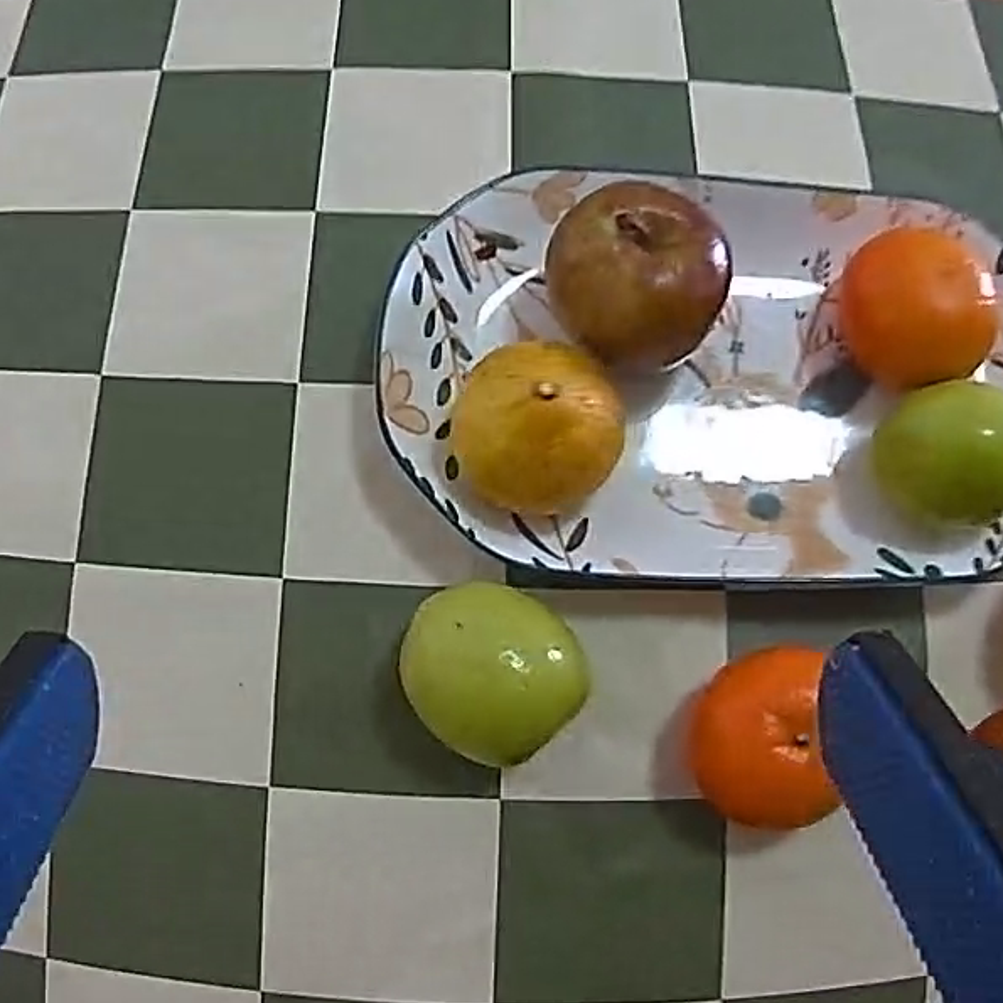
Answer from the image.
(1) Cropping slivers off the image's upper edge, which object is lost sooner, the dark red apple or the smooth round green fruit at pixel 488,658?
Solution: the dark red apple
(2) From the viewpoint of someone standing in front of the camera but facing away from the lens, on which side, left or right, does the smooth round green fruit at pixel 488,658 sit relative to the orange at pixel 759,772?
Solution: left
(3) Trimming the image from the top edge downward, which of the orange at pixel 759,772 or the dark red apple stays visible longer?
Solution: the orange
